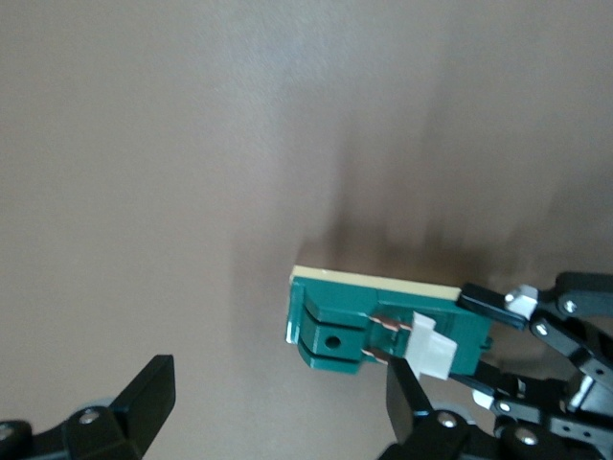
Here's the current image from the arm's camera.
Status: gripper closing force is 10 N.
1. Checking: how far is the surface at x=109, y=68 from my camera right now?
about 218 mm
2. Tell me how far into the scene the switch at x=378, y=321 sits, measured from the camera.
about 208 mm
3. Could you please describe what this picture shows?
A black robotic gripper is next to a teal plastic component with a cream-coloured edge and a white part, against a plain greyish-beige surface.
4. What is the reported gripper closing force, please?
10 N
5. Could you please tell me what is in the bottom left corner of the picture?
It is a black gripper finger with metal screws.
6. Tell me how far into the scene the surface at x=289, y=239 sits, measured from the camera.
about 239 mm
